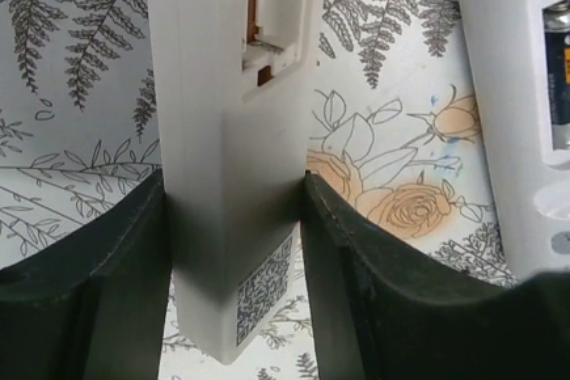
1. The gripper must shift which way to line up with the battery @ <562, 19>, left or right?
right
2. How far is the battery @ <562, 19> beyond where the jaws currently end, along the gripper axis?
1.0cm
